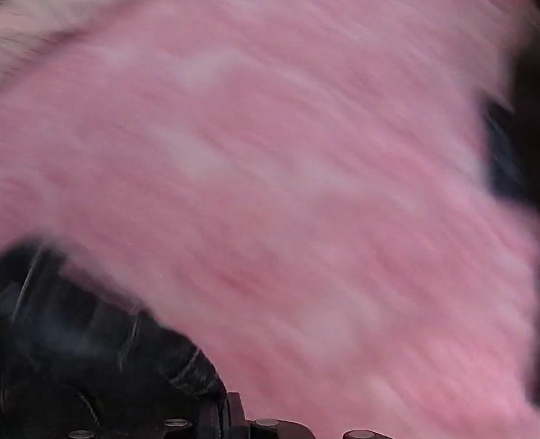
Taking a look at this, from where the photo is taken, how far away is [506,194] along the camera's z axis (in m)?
0.327

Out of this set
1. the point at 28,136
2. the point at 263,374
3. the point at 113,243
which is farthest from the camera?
the point at 28,136

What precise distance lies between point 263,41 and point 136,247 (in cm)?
27.0

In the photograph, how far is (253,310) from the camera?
0.983 feet

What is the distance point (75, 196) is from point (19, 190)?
2.90 inches

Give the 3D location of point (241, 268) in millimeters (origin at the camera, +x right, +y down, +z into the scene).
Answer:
(-21, 36, 318)

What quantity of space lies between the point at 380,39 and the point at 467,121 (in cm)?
14.0

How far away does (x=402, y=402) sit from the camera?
0.832 feet

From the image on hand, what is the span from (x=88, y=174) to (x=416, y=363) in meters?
0.325

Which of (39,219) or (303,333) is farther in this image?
(39,219)

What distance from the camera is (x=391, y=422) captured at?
247mm

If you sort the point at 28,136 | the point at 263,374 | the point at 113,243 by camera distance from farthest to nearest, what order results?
the point at 28,136
the point at 113,243
the point at 263,374

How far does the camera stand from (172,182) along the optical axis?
0.367 metres

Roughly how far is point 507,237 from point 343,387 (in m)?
0.178

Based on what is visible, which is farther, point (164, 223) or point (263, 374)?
point (164, 223)

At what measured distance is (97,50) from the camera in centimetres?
46.3

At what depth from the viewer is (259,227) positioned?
33.4 centimetres

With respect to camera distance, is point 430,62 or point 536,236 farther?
point 430,62

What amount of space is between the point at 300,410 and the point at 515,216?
233mm

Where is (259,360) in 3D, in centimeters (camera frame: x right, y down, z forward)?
(-0.6, 9.4, 28.0)

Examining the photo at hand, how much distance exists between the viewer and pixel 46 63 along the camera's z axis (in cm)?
44.8

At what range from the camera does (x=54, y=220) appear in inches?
14.21

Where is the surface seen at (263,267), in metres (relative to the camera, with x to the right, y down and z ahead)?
(-0.004, 0.035, 0.316)
